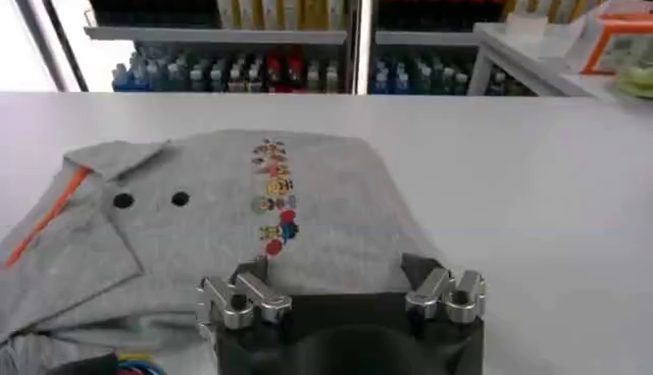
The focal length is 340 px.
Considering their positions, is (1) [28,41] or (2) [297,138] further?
(1) [28,41]

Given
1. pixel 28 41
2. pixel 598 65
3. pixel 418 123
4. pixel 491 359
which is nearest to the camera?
pixel 491 359

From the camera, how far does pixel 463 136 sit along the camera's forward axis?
41.7 centimetres

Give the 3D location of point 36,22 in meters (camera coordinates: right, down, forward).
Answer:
(-1.484, -0.862, 1.690)

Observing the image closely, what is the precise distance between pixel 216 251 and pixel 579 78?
70.3 centimetres

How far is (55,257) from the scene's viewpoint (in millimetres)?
220

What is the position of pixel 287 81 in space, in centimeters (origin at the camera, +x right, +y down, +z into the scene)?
(-16.1, -41.7, 124.5)

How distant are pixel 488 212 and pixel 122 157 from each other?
335 mm

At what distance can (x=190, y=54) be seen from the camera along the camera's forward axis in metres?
1.366

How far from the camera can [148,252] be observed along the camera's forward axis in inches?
9.38

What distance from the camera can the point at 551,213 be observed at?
0.304 m

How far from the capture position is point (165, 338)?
0.654ft

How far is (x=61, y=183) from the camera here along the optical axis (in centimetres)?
30.7

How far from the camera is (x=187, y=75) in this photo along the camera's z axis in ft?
4.125

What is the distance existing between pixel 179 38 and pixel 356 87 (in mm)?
623

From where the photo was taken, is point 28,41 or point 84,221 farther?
point 28,41

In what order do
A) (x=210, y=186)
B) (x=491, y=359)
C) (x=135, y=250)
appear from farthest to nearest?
(x=210, y=186)
(x=135, y=250)
(x=491, y=359)

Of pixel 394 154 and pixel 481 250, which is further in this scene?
pixel 394 154

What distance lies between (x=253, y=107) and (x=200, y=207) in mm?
241

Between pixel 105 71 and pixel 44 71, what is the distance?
34.5 centimetres

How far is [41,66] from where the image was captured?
184.3 centimetres

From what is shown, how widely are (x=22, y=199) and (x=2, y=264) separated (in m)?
0.103

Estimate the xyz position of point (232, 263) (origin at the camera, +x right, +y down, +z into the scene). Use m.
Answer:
(-0.068, 0.048, 0.234)
